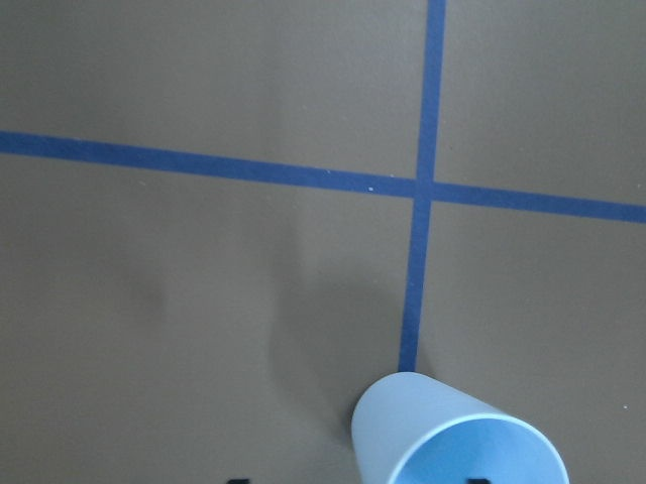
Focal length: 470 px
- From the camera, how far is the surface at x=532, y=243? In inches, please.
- Approximately 11.1 inches
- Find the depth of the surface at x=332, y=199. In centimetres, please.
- Approximately 25.7 centimetres
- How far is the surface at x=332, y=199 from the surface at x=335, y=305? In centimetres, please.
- Approximately 5.9 centimetres
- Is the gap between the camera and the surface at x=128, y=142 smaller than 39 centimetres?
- Yes
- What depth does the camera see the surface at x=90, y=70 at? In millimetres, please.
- Approximately 231 millimetres
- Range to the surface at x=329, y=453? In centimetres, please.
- Approximately 26.7 centimetres
